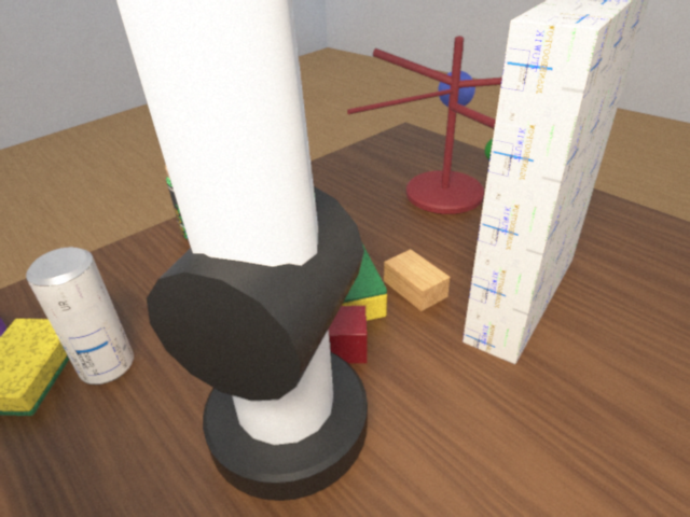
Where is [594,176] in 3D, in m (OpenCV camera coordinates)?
(0.268, -0.088, 0.537)

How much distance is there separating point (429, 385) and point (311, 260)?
0.229 meters

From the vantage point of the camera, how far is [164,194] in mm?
2702

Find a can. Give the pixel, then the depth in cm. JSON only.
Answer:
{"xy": [81, 313], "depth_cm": 44.0}

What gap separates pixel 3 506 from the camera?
0.399m

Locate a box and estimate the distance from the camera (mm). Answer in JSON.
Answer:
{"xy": [546, 159], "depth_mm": 372}

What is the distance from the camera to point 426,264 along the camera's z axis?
580mm

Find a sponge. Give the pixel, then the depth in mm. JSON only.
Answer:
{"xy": [28, 365], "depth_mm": 479}

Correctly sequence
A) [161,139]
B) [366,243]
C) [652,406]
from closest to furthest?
[161,139], [652,406], [366,243]

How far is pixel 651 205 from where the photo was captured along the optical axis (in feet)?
8.000

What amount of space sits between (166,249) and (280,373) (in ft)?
1.422

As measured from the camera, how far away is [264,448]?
39.3 centimetres

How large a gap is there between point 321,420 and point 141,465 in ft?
0.526

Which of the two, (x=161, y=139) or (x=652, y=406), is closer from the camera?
(x=161, y=139)

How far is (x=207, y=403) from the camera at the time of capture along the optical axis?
0.431 meters

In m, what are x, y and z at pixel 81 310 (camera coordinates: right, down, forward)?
(-0.231, 0.046, 0.439)

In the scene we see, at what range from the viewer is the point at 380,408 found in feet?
1.511

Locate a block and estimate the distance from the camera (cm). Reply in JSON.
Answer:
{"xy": [349, 334], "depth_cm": 48.0}

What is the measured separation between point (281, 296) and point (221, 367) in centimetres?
7.6

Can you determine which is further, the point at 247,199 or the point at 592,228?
the point at 592,228

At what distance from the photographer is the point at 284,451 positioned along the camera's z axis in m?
0.390
